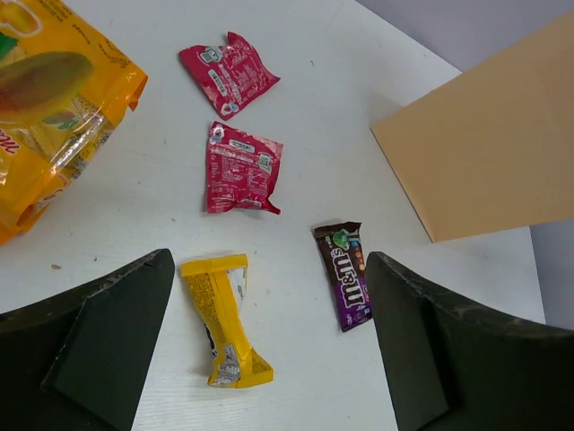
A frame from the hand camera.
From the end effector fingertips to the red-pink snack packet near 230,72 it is 32.1 centimeters.
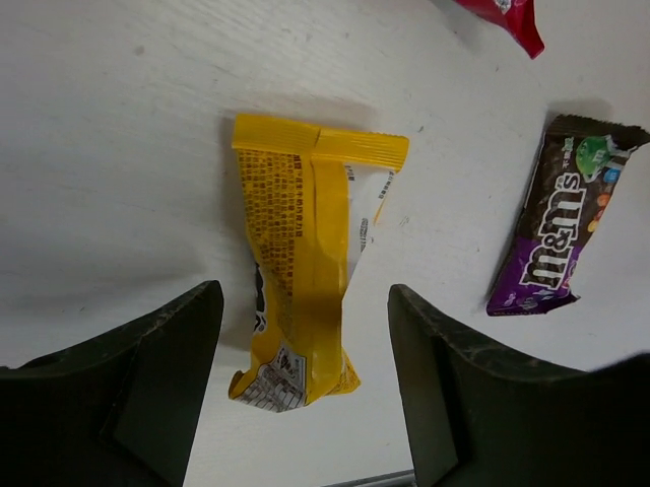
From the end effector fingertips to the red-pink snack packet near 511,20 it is 12.5 centimeters.
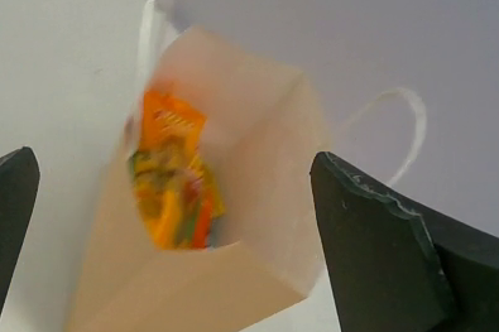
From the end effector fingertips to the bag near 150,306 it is 25.1 centimeters.
